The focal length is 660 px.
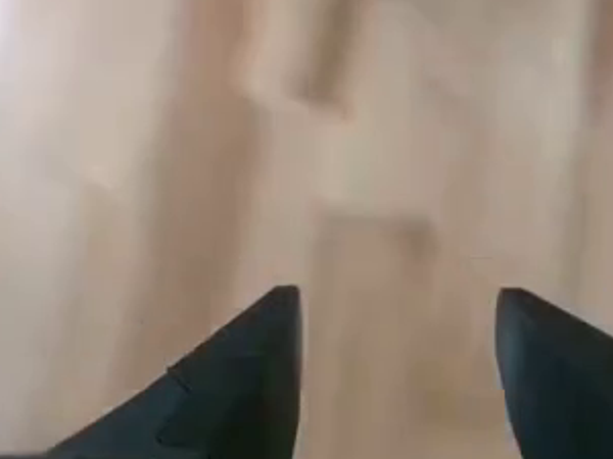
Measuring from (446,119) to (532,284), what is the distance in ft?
0.22

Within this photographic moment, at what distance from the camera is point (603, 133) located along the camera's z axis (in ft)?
0.76

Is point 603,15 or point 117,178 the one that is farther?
point 117,178

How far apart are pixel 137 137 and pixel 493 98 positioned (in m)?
0.14

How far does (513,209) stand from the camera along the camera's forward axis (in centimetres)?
23.5

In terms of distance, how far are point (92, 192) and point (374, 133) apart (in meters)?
0.12

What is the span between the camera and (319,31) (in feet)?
0.86

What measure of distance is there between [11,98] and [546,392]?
0.886 ft

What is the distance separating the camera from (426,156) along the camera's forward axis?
9.64 inches

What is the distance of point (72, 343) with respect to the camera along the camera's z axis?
265mm

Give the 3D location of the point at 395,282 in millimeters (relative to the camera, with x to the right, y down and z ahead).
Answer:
(33, 19, 241)

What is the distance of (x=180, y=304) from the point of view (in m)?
0.26

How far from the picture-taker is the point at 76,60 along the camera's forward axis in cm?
28.5

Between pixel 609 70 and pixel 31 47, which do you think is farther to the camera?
pixel 31 47

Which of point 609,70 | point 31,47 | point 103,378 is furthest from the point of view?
point 31,47

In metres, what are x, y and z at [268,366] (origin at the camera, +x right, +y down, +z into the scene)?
(-0.004, 0.016, 0.077)

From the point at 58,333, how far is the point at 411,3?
0.625 feet

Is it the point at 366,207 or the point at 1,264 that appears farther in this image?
the point at 1,264

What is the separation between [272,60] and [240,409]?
21.6cm

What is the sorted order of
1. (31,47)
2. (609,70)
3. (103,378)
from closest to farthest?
(609,70)
(103,378)
(31,47)

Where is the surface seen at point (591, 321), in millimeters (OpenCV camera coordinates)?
(99, 32, 224)

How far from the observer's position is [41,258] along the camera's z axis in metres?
0.27

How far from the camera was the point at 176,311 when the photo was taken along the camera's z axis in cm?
25.8
